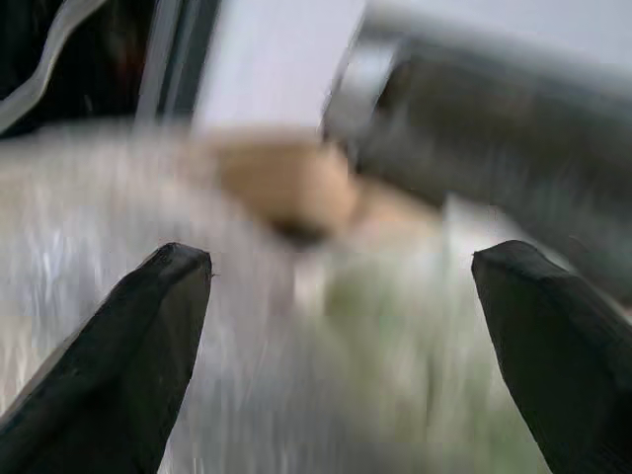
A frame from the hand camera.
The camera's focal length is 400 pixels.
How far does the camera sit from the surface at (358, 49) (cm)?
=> 42.5 cm, roughly.
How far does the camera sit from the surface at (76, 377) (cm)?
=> 5.5 cm, roughly.
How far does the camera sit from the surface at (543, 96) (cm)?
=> 36.9 cm, roughly.
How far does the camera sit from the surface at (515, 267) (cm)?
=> 8.1 cm, roughly.
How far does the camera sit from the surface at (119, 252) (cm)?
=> 15.2 cm, roughly.
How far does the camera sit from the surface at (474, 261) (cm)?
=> 10.3 cm, roughly.
